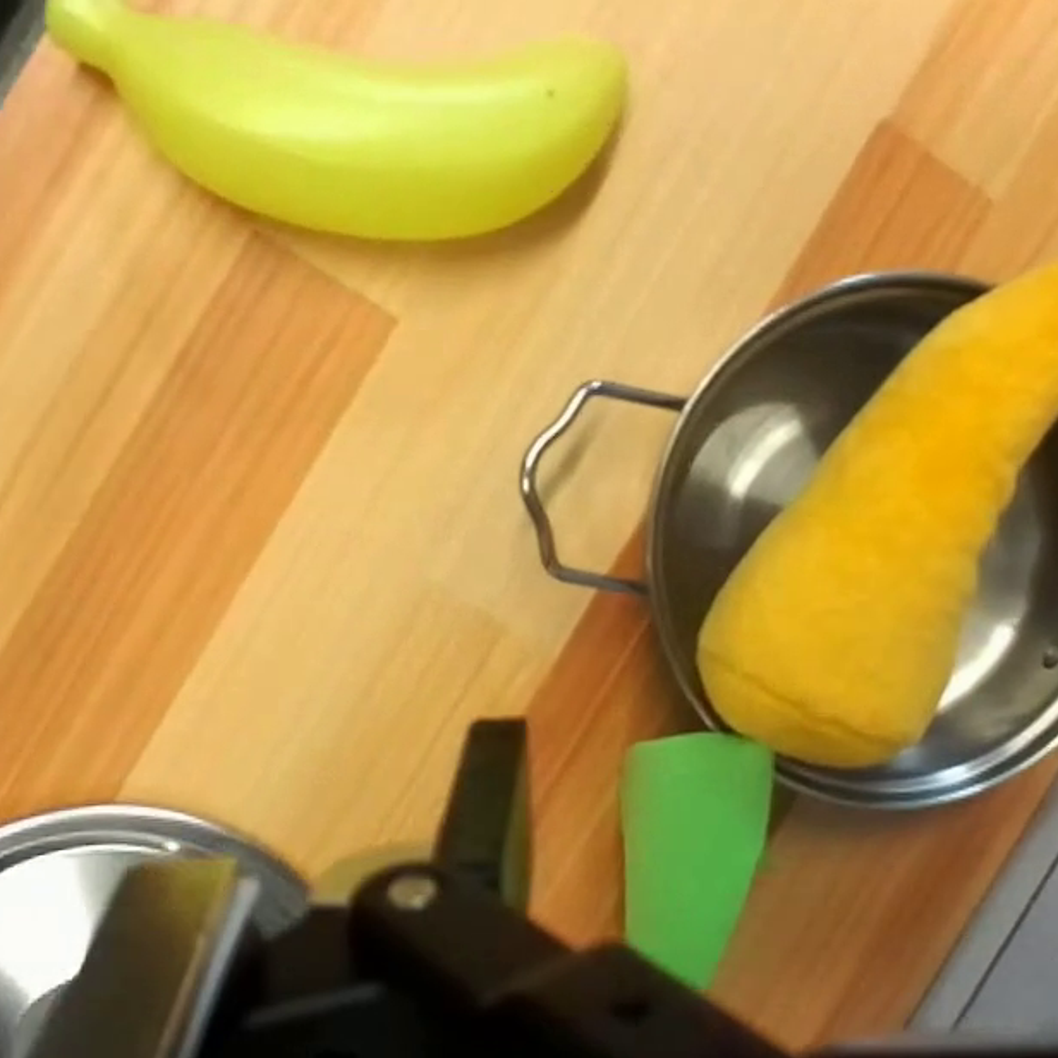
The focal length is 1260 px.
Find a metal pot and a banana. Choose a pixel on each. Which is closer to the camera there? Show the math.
Metal pot: at (1055, 615), depth: about 26.0 cm
Banana: at (361, 148), depth: about 21.0 cm
Comparison: 21.0 < 26.0
Answer: banana
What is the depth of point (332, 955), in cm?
11.1
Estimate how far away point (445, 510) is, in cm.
24.7
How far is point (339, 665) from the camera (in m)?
0.247
